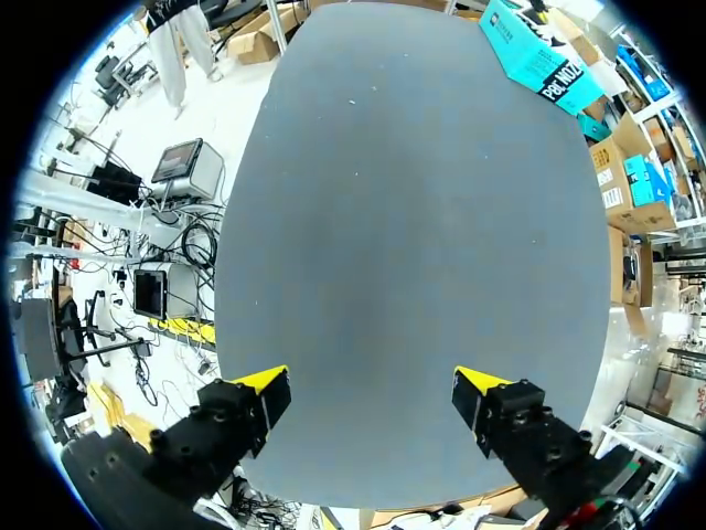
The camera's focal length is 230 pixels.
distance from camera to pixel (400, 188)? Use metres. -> About 0.261 metres.
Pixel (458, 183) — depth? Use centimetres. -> About 26.4 centimetres.
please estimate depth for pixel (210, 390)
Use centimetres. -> About 6.4 centimetres.
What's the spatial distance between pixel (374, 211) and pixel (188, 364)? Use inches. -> About 54.2 inches.
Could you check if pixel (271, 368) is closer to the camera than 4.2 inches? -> No.
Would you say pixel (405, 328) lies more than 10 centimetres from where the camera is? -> Yes.
